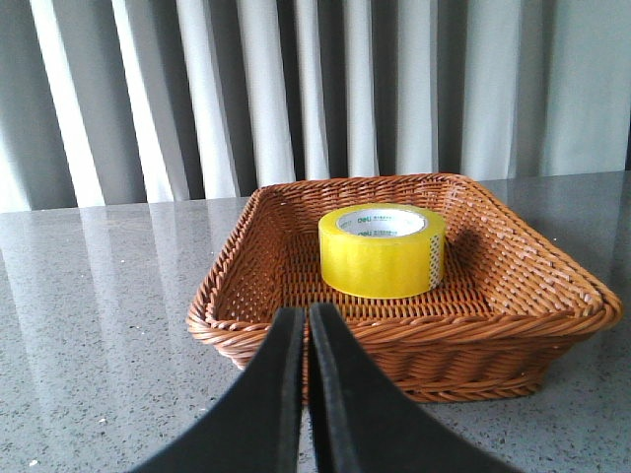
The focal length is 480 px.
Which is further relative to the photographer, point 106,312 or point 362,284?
point 106,312

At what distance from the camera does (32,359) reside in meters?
0.373

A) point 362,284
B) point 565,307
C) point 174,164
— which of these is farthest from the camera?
point 174,164

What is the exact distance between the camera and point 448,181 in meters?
0.549

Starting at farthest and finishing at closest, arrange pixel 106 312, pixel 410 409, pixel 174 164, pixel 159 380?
1. pixel 174 164
2. pixel 106 312
3. pixel 159 380
4. pixel 410 409

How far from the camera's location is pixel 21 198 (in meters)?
0.776

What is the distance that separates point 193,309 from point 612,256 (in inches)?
16.11

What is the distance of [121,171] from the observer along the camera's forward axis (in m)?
0.788

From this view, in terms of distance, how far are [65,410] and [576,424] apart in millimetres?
311

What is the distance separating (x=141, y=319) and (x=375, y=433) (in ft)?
1.288

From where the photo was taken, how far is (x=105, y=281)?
0.500m

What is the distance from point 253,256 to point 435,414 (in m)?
0.196

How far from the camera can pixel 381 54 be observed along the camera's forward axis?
74.7 centimetres

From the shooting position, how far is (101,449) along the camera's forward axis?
28.0 cm

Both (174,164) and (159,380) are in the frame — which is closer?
(159,380)

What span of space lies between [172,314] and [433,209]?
1.000 feet

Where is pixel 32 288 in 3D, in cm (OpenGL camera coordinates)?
(-29.0, -7.5, -49.7)

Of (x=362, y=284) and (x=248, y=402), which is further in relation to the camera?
(x=362, y=284)

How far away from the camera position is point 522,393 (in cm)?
29.5

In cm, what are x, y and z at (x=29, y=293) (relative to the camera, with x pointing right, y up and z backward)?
(-28.7, -7.9, -48.8)

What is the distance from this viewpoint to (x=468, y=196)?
0.498 metres

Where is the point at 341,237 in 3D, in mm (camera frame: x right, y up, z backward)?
(21, -19, -402)

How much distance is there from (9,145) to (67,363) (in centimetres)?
52.5
